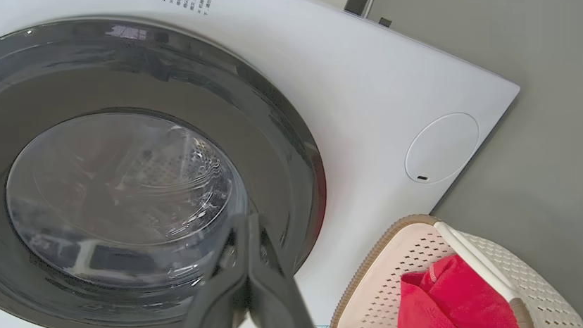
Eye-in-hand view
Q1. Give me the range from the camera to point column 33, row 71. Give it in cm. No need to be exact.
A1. I'd say 30cm.

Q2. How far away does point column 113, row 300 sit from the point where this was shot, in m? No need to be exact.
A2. I'd say 0.52m.

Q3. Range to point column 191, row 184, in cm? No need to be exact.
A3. The camera is 49cm from point column 191, row 184.

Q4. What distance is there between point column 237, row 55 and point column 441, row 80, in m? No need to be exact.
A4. roughly 0.28m

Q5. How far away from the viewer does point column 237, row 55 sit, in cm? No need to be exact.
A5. Around 39cm.

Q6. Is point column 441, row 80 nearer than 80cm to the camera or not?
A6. Yes

